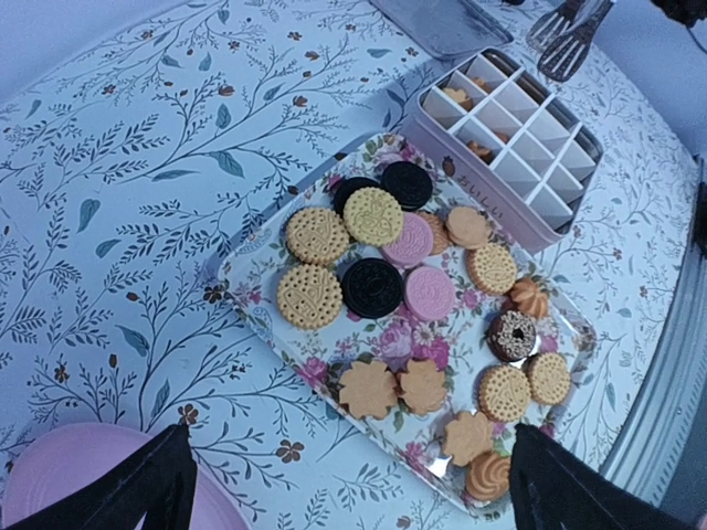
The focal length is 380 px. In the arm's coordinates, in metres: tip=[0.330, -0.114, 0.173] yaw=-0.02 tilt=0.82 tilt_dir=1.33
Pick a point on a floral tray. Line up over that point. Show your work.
Floral tray: pixel (320, 353)
Where the gripper would land: (298, 414)
Offset right in the picture ≈ 0.016 m
Offset up in the picture ≈ 0.044 m
Picture right, in the arm's axes = (cos(yaw), sin(yaw)) = (cos(-0.02), sin(-0.02)) = (1.000, -0.020)
Picture up, in the arm's axes = (-sin(yaw), cos(yaw)) = (0.020, 1.000)
Move = offset right × picture right + offset up × picture up = 0.016 × (1.000, -0.020) + 0.044 × (0.020, 1.000) = (0.017, 0.044) m
Goal = tip + move = (0.330, -0.114) + (0.017, 0.044) = (0.347, -0.070) m
Length of the move = √(0.017² + 0.044²) = 0.047 m
Lined up already (within 0.02 m)? 0.047 ≥ 0.02, so no
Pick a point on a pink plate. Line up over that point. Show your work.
Pink plate: pixel (77, 453)
Where the gripper would land: (298, 414)
Offset right in the picture ≈ -0.156 m
Offset up in the picture ≈ -0.042 m
Picture right, in the arm's axes = (cos(yaw), sin(yaw)) = (cos(-0.02), sin(-0.02)) = (1.000, -0.020)
Picture up, in the arm's axes = (-sin(yaw), cos(yaw)) = (0.020, 1.000)
Move = offset right × picture right + offset up × picture up = -0.156 × (1.000, -0.020) + (-0.042) × (0.020, 1.000) = (-0.157, -0.039) m
Goal = tip + move = (0.330, -0.114) + (-0.157, -0.039) = (0.173, -0.153) m
Length of the move = √((-0.157)² + (-0.039)²) = 0.162 m
Lined up already (within 0.02 m)? 0.162 ≥ 0.02, so no
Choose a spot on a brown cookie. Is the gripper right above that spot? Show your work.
Brown cookie: pixel (467, 441)
Where the gripper would land: (298, 414)
Offset right in the picture ≈ 0.124 m
Offset up in the picture ≈ -0.025 m
Picture right, in the arm's axes = (cos(yaw), sin(yaw)) = (cos(-0.02), sin(-0.02)) = (1.000, -0.020)
Picture up, in the arm's axes = (-sin(yaw), cos(yaw)) = (0.020, 1.000)
Move = offset right × picture right + offset up × picture up = 0.124 × (1.000, -0.020) + (-0.025) × (0.020, 1.000) = (0.123, -0.027) m
Goal = tip + move = (0.330, -0.114) + (0.123, -0.027) = (0.453, -0.141) m
Length of the move = √(0.123² + (-0.027)²) = 0.126 m
Lined up (within 0.02 m)? 0.126 ≥ 0.02, so no
